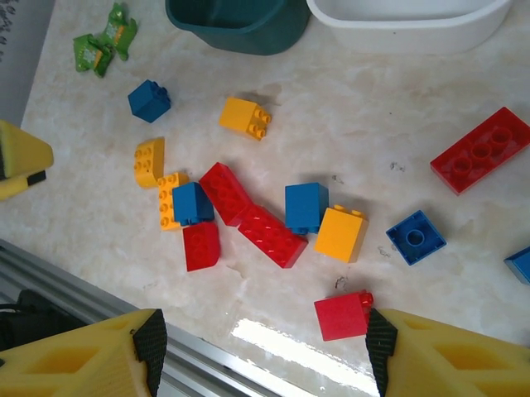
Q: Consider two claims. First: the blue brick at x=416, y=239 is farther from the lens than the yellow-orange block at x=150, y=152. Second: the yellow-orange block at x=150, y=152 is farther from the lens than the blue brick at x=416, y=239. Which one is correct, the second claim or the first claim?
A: the second claim
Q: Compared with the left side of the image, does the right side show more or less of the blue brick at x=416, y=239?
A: more
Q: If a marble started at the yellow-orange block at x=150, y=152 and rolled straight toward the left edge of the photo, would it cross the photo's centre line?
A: no
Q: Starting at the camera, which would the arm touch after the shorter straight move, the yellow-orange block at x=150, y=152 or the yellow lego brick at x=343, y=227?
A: the yellow lego brick
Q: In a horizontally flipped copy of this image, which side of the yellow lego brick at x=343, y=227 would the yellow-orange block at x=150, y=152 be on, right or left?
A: right
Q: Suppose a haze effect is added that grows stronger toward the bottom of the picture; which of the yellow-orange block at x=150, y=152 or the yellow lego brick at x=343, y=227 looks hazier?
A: the yellow lego brick
